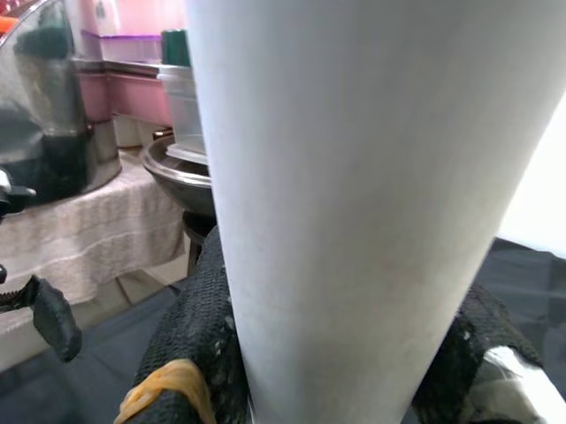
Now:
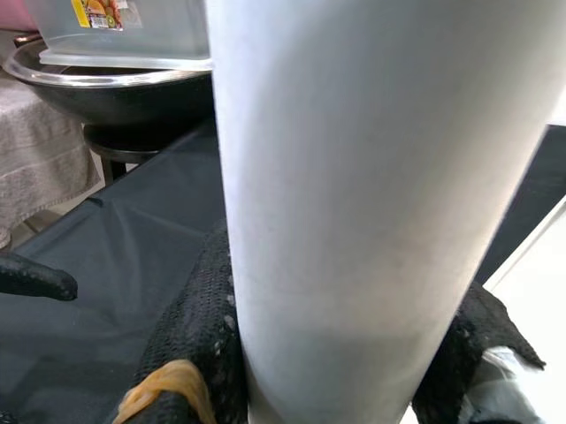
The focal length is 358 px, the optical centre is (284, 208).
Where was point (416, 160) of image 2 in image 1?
out of view
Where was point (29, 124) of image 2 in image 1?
[143, 199]
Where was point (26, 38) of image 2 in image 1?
[162, 133]
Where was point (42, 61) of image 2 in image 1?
[168, 153]
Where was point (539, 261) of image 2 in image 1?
out of view
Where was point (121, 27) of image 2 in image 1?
hidden
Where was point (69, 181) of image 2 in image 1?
[159, 250]
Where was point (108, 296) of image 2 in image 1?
hidden
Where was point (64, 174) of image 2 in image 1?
[156, 244]
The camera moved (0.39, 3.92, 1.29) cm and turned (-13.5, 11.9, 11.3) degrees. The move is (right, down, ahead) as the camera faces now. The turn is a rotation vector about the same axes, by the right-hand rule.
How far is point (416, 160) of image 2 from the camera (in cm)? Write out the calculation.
Same point in image 1: out of view, so can't triangulate
Depth ≈ 4.3 cm
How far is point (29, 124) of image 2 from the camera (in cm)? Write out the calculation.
Same point in image 1: (143, 199)
Lens distortion: small
Corrected for the turn = (143, 199) rotated by (13.5, -11.9, -11.3) degrees = (35, 147)
Shift in y = 147 - 124 = 23 px
Pixels from centre = 147 - 208 = -61 px
Depth = (focal length * move down - pixels from centre * move ahead) / shift = (358 * 3.92 - (-61) * 1.29) / 23 = (1403.36 - (-78.69)) / 23 = 1482.05 / 23 = 64.4 cm
